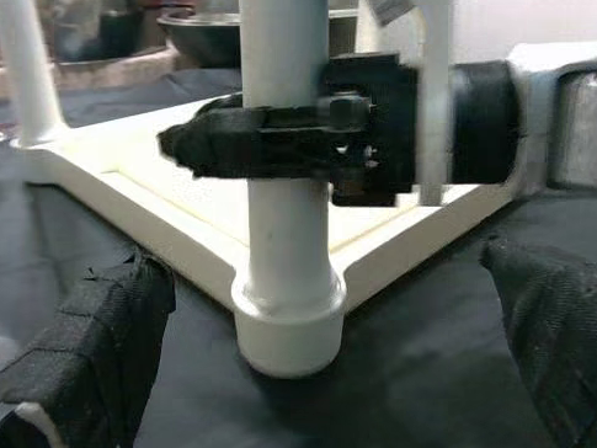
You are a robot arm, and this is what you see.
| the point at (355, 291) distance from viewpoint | 25.3 centimetres. |
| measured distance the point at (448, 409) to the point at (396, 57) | 14.2 centimetres. |
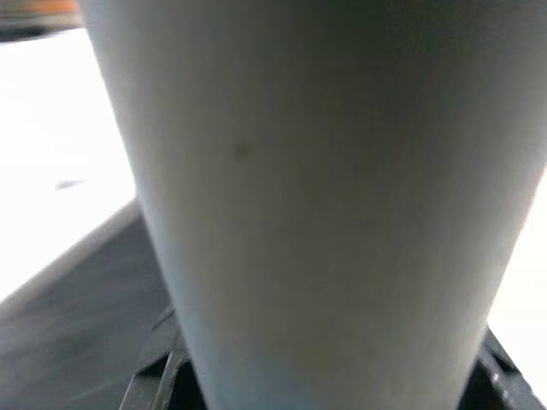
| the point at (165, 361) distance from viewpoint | 6.5 centimetres. |
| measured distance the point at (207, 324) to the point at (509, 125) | 5.3 centimetres. |
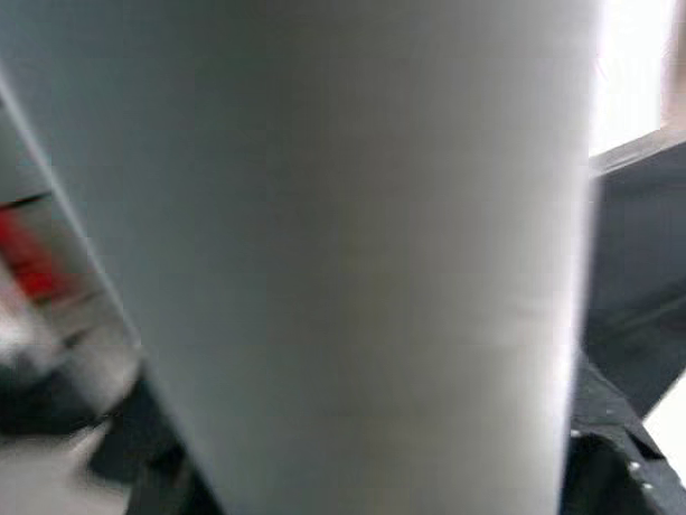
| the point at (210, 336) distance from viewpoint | 5.1 centimetres. |
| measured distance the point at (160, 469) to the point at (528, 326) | 5.3 centimetres. |
